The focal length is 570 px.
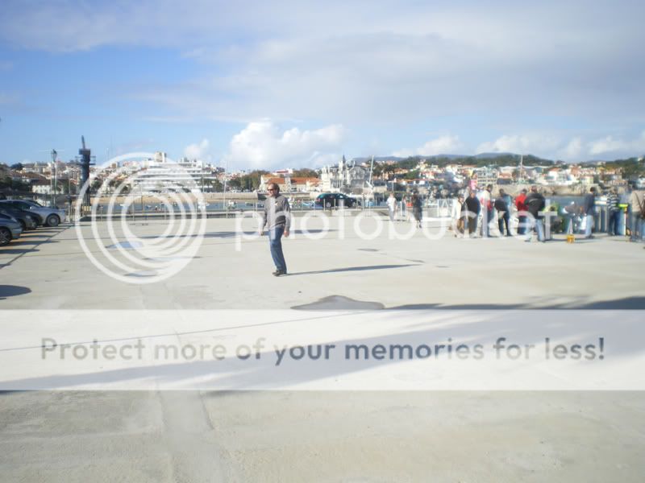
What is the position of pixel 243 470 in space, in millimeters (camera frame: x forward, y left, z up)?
(3828, 530, -1547)

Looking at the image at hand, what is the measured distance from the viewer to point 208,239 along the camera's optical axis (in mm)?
22250

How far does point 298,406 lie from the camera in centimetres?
496

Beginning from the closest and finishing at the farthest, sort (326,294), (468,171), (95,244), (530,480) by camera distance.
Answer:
1. (530,480)
2. (326,294)
3. (95,244)
4. (468,171)

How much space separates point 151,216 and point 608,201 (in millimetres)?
31076

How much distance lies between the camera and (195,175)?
61750mm

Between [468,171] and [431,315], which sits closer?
[431,315]

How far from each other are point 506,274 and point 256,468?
9407 millimetres

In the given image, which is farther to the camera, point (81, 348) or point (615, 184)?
point (615, 184)

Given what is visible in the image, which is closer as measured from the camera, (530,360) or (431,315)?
(530,360)

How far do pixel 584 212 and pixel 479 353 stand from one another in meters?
17.2

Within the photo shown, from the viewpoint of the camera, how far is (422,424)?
4.59 meters

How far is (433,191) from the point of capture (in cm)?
6769

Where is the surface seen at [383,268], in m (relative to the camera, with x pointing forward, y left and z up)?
(13.26, -1.42, -0.63)

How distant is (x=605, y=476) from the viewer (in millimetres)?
3740

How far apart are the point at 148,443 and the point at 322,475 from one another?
1.38m

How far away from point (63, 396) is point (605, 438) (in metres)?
4.62

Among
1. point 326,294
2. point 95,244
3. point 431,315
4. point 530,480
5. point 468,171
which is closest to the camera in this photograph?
point 530,480

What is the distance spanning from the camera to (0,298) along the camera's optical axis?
9.82m

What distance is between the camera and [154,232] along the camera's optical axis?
27.4m

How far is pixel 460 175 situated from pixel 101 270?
66.0 metres

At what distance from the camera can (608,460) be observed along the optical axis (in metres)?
3.96

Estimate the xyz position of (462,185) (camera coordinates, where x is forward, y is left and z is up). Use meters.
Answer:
(53.94, -13.29, 5.32)
